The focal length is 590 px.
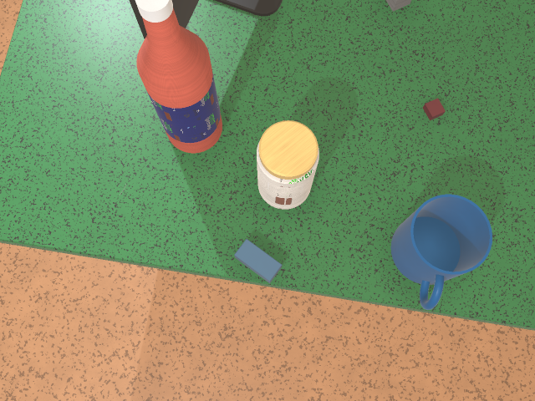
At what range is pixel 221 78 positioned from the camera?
2.648 ft

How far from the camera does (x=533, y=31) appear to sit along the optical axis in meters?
0.826

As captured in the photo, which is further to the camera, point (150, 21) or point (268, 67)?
point (268, 67)

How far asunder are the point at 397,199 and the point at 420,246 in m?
0.069

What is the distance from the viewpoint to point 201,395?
55.69 inches

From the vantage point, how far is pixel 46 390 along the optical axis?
55.76 inches

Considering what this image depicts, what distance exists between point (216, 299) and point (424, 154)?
828mm

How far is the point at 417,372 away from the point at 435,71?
871mm

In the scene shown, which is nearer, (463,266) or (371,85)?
(463,266)

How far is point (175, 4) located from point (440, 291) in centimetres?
43.9

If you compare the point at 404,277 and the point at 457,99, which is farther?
the point at 457,99

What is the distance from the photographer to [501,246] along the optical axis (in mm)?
751

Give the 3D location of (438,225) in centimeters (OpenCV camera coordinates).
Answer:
(22.0, 3.3, 75.3)

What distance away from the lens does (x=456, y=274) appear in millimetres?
636

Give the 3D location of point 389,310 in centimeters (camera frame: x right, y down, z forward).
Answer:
(30.6, 27.5, 146.6)

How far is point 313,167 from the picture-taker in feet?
2.105

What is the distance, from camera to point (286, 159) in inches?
24.60
